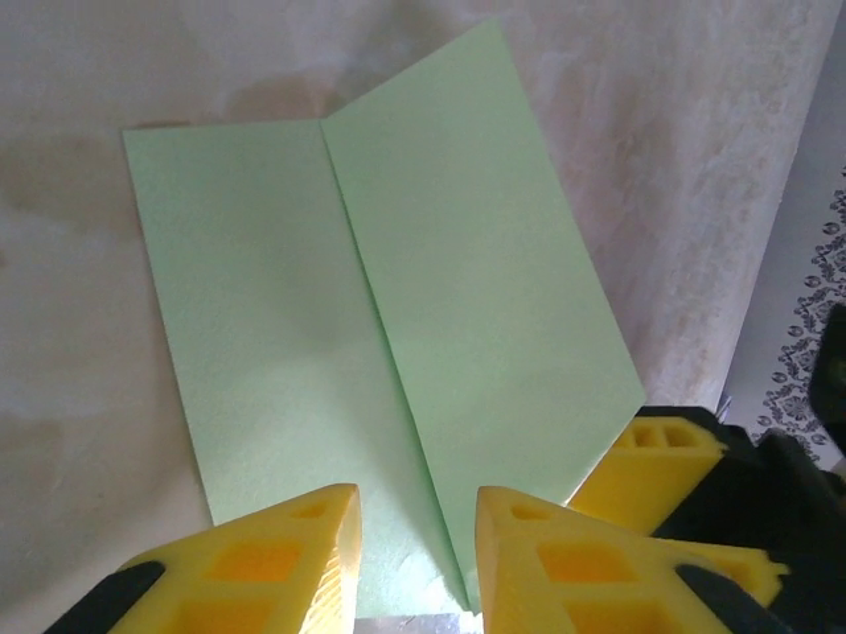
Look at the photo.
The distance from the fingertips to the green paper near (295, 403) is 0.035 metres.
